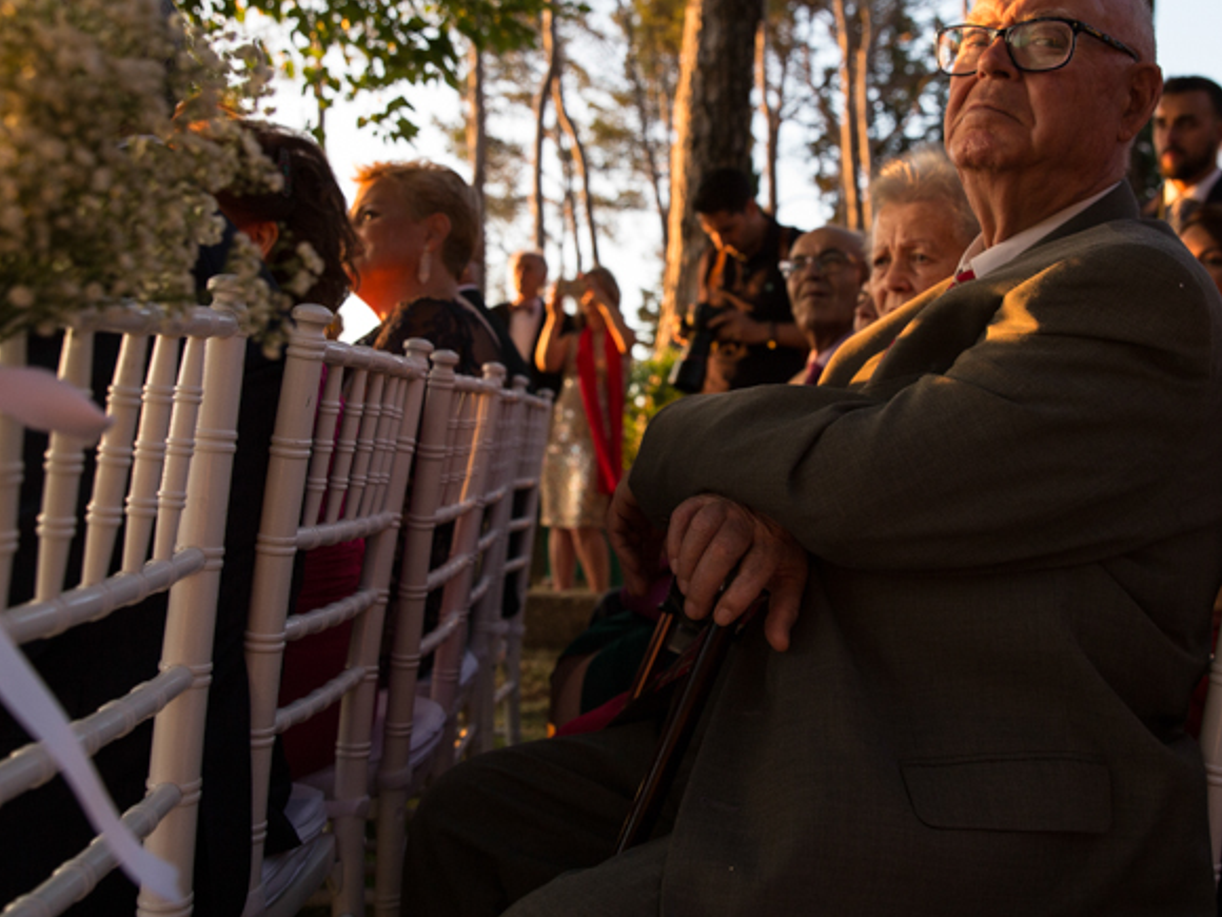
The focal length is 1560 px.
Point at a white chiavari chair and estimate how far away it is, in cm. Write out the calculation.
Location: (496, 572)
Edge pixels: (487, 749), (500, 369)
Apparent span = sqrt((500 - 487)^2 + (749 - 369)^2) = 380 px
Actual span: about 74.6 cm
Distance = focal length * actual span / apparent span = 1560 * 74.6 / 380 = 306.3 cm
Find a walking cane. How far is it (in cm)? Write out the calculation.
Location: (679, 711)
Edge pixels: (622, 852), (761, 595)
Apparent span = sqrt((761 - 622)^2 + (852 - 595)^2) = 292 px
Actual span: about 35.4 cm
Distance = focal length * actual span / apparent span = 1560 * 35.4 / 292 = 189.1 cm
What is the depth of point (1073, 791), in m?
1.68
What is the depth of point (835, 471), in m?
1.76
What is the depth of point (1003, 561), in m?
1.75
